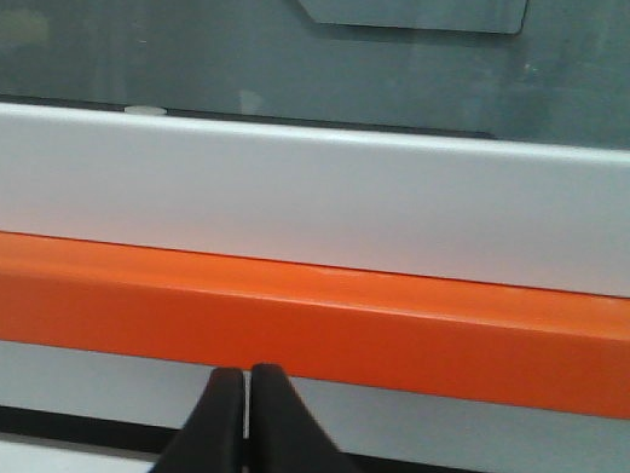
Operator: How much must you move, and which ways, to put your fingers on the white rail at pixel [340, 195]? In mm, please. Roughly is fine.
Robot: right: 27 mm, up: 28 mm and forward: 64 mm
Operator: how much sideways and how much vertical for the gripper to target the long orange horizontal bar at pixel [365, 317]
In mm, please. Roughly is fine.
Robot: right: 32 mm and up: 1 mm
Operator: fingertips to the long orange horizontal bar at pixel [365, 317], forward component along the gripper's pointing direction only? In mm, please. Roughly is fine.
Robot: ~40 mm
